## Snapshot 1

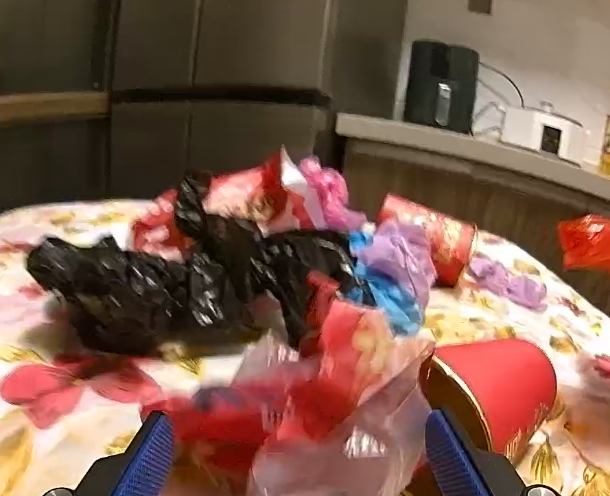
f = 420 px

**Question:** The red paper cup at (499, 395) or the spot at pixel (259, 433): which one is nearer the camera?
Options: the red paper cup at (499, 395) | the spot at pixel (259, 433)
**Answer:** the spot at pixel (259, 433)

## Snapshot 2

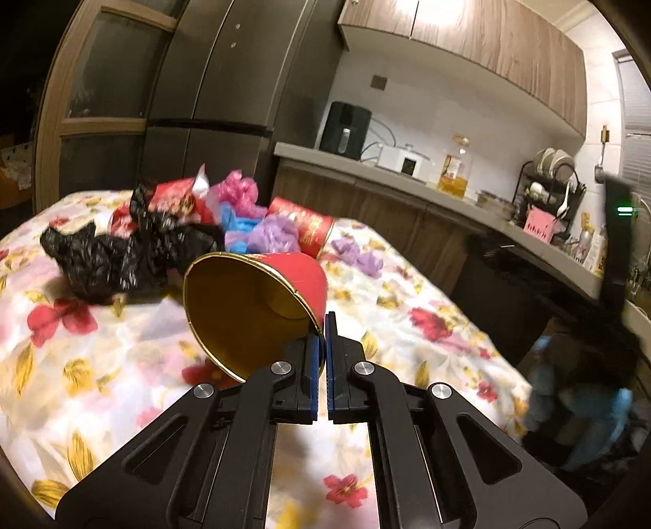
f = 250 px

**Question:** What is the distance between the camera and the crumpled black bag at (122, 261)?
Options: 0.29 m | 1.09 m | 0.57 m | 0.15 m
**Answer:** 0.15 m

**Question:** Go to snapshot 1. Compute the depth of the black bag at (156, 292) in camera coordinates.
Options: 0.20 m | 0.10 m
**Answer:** 0.20 m

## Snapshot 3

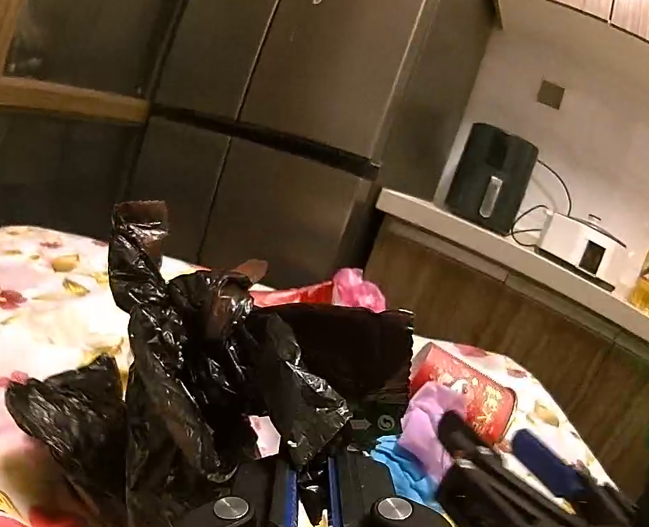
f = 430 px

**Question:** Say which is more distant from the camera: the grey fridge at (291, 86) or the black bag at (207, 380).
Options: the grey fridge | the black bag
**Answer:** the grey fridge

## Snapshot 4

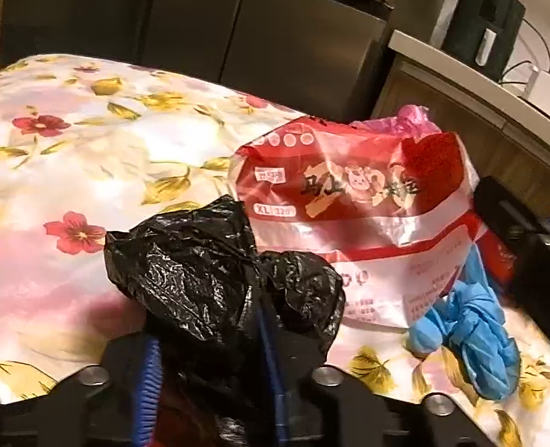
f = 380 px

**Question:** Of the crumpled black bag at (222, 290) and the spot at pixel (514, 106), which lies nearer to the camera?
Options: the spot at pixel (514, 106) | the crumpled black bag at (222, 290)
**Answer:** the crumpled black bag at (222, 290)

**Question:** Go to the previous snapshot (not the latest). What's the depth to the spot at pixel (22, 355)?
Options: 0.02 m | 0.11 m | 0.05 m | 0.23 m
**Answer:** 0.23 m

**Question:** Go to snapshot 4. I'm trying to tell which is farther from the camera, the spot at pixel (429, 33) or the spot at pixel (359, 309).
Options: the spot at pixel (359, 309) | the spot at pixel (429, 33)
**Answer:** the spot at pixel (429, 33)

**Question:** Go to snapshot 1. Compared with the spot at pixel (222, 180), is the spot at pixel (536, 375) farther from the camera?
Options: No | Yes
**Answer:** No

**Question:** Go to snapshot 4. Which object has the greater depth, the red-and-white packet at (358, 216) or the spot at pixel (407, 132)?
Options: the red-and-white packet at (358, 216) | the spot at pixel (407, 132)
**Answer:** the spot at pixel (407, 132)

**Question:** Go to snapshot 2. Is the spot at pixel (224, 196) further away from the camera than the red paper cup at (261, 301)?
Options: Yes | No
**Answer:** Yes

